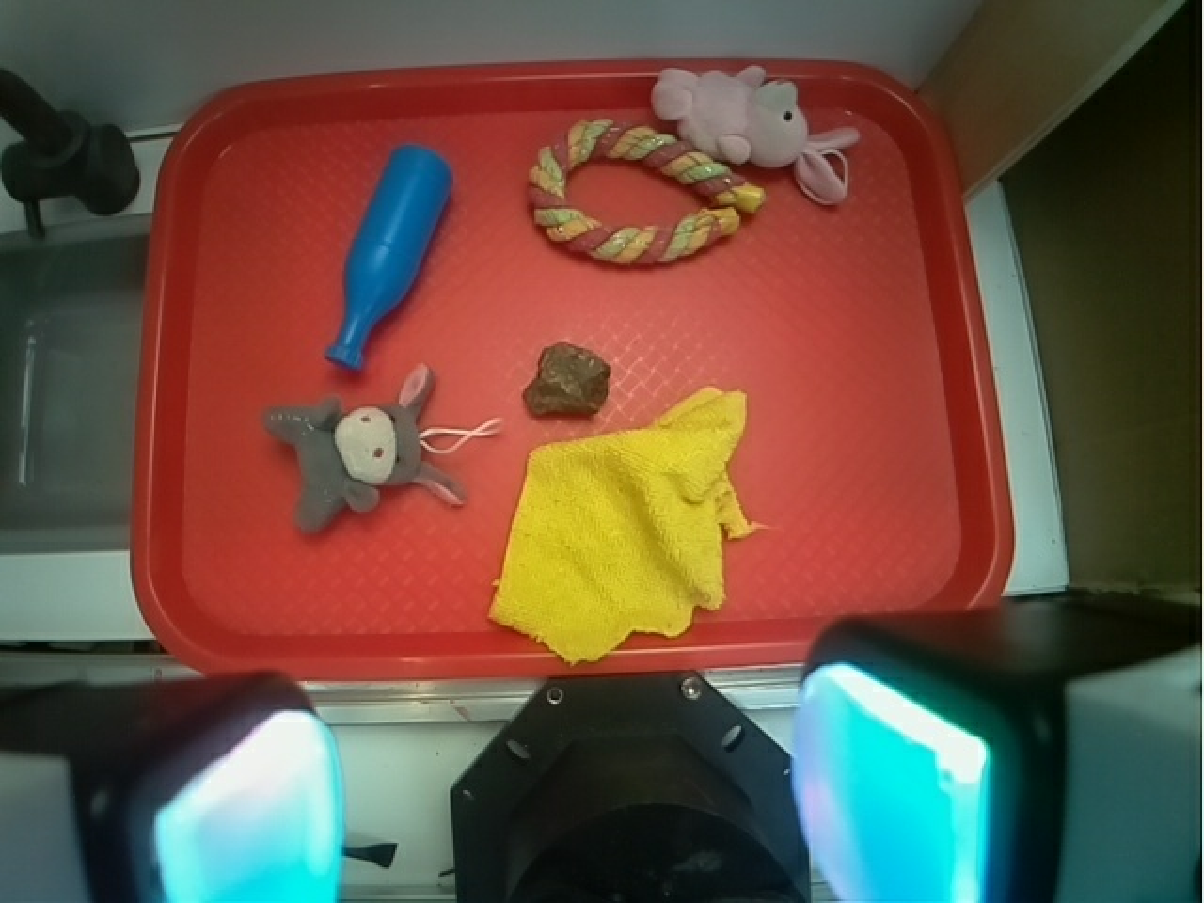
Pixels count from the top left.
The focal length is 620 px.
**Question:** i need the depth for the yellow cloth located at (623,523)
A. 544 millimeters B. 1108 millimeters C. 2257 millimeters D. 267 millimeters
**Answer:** D. 267 millimeters

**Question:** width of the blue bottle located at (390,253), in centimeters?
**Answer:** 3.1 centimeters.

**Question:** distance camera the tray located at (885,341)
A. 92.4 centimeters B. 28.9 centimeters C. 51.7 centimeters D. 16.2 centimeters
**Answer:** B. 28.9 centimeters

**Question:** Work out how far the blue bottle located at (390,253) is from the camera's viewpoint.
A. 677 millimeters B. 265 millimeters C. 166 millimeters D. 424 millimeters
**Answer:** B. 265 millimeters

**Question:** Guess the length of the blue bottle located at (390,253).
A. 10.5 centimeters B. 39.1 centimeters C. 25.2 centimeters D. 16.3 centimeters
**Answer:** A. 10.5 centimeters

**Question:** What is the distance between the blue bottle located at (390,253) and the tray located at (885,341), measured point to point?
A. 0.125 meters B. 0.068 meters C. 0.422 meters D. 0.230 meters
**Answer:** D. 0.230 meters

